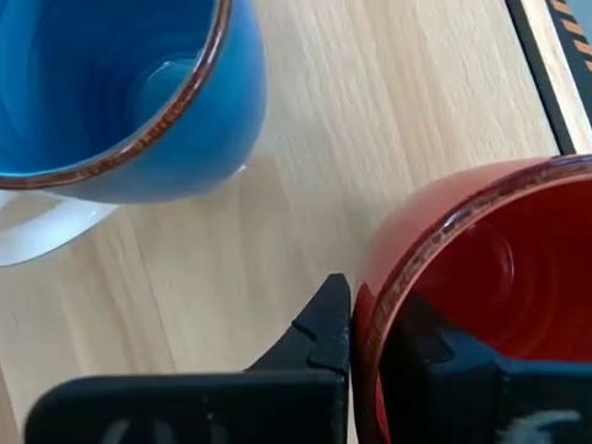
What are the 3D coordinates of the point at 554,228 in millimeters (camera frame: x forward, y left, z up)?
(122, -82, -2)

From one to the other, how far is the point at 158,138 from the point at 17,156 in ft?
0.203

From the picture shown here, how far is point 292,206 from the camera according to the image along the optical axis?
7.07 inches

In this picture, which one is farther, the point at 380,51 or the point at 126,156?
the point at 380,51

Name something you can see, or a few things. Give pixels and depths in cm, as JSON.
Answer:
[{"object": "blue mug", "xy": [69, 86], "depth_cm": 14.9}, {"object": "red mug", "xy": [537, 296], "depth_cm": 13.3}]

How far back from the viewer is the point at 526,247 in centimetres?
13.3

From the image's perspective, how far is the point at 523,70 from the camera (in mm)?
181

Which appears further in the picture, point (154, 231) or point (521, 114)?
point (154, 231)

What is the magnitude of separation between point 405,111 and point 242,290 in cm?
11.2

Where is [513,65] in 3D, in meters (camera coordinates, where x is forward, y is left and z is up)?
(0.181, -0.103, 0.074)

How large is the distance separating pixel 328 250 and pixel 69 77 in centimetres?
11.9

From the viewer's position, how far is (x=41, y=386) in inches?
9.20

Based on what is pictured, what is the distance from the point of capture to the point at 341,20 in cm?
18.5

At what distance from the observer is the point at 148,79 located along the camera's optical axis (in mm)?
179

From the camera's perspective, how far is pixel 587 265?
0.119 metres

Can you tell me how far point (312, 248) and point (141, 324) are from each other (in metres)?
0.117

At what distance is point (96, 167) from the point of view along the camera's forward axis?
0.271ft

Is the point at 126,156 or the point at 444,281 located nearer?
the point at 126,156
